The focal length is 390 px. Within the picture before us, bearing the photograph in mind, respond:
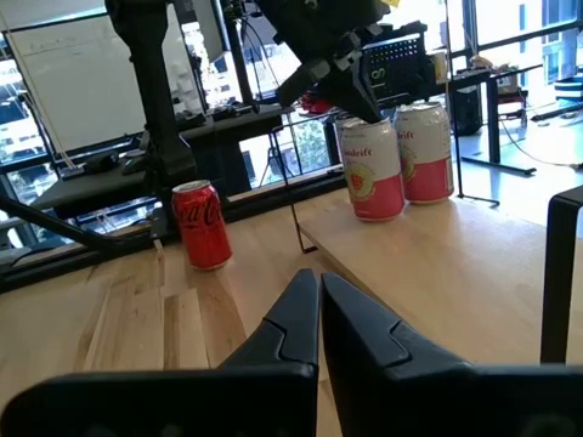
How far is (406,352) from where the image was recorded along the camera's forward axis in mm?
63

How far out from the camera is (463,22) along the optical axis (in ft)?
11.806

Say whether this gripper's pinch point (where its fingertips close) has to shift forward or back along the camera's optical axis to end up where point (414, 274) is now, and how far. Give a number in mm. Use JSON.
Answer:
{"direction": "forward", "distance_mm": 262}

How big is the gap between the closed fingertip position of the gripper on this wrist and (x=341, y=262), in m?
0.322

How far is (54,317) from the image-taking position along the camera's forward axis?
0.547m

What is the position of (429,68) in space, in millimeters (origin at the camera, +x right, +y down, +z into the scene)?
(842, -916, 2397)

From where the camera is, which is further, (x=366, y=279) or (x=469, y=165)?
(x=469, y=165)

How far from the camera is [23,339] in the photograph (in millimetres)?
507

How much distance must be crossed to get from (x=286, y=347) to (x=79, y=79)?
248.0 cm

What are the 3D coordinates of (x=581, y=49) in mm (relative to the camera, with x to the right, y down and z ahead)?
(3187, -1865, 4295)

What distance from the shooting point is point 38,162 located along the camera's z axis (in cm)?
316.3

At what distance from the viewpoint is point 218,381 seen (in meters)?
0.035

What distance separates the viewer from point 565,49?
169.41 inches

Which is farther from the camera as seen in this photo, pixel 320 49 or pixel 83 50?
pixel 83 50

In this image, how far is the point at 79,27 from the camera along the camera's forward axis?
2061mm

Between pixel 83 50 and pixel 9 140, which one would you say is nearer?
pixel 83 50

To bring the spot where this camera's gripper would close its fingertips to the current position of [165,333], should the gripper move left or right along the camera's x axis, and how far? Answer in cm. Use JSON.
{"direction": "left", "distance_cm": 15.4}

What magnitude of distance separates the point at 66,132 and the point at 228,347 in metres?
2.208

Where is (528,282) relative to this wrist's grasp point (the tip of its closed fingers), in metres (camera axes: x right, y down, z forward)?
(0.186, 0.034, 0.214)

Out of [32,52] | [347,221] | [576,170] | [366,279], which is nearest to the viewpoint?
[366,279]

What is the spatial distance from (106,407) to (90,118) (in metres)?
2.484

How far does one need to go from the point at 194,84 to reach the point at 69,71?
85.0 cm

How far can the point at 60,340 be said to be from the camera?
0.487 metres

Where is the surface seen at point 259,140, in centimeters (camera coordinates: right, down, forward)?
(-11.0, -26.9, 135.5)

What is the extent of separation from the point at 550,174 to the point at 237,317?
3083mm

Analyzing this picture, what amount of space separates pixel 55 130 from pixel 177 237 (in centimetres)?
184.9

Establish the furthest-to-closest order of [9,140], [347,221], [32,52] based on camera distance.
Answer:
[9,140] > [32,52] > [347,221]
